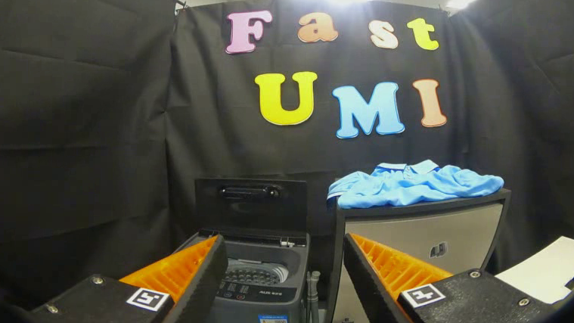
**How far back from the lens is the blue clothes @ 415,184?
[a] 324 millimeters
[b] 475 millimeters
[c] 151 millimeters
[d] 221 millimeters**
b

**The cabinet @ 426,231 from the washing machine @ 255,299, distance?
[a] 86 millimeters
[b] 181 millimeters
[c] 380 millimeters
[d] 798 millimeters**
c

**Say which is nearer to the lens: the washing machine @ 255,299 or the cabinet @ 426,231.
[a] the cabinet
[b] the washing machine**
a

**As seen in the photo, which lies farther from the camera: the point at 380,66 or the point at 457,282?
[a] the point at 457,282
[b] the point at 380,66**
b

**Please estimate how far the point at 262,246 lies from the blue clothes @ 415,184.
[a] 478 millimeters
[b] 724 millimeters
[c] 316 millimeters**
a

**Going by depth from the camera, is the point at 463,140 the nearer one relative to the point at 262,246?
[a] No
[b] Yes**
a

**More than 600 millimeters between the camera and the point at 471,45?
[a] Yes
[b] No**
a

